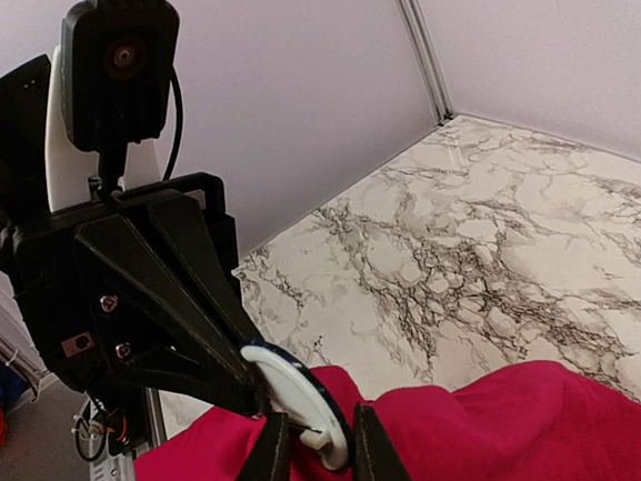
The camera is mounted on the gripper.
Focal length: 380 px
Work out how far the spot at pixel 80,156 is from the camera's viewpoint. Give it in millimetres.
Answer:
~121 mm
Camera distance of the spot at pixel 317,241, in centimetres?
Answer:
~57.8 cm
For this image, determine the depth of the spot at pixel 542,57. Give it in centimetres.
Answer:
~48.4 cm
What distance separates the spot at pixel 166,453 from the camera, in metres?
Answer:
~0.364 m
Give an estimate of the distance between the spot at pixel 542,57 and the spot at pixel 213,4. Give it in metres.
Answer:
~0.529 m
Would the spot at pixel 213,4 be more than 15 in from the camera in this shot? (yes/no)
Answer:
Yes
